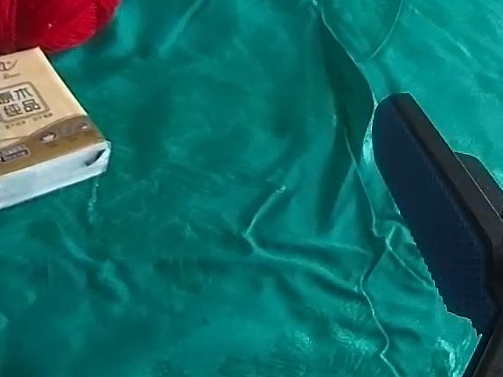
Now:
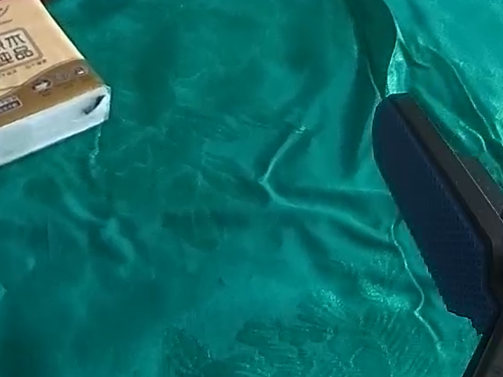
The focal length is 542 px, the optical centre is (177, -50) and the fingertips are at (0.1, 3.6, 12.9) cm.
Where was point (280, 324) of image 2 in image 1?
[257, 360]
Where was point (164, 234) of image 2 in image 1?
[154, 277]
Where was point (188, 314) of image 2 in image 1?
[175, 347]
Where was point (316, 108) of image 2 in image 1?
[296, 170]
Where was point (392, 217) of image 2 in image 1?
[362, 269]
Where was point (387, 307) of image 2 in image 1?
[355, 349]
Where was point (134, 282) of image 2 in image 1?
[126, 318]
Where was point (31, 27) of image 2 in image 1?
[38, 82]
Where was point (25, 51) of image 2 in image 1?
[33, 104]
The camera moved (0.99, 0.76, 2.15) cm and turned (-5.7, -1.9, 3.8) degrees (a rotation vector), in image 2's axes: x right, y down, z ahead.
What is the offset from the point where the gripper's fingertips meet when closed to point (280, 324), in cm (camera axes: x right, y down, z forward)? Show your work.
In image 1: (257, 360)
Lens distortion: too large to triangulate
Depth by eye ≈ 14.2 cm
Right of the camera ≈ 3.3 cm
Down from the camera ≈ 12.1 cm
Offset = (right, down, depth) - fingertips = (3.3, 12.1, 14.2) - (0.1, 3.6, 12.9) = (3.2, 8.5, 1.3) cm
Between the fingers? no
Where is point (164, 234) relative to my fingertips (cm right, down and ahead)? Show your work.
In image 1: (154, 277)
Lens distortion: significant, but it mostly cancels in the depth
Without the rotation = (154, 277) rotated by (5.7, 1.9, -3.8) degrees = (192, 208)
Disparity in x = 192 - 164 = 28 px
Pixels from centre = 192 - 177 = 15 px
Depth = (focal length * move right - pixels from centre * move ahead) / disparity = (542 * 0.99 - 15 * 2.15) / 28 = (536.58 - 32.25) / 28 = 504.33 / 28 = 18.0 cm
Right of the camera ≈ -0.5 cm
Down from the camera ≈ 10.5 cm
Offset = (right, down, depth) - fingertips = (-0.5, 10.5, 18.0) - (0.1, 3.6, 12.9) = (-0.6, 6.9, 5.1) cm
Between the fingers? no
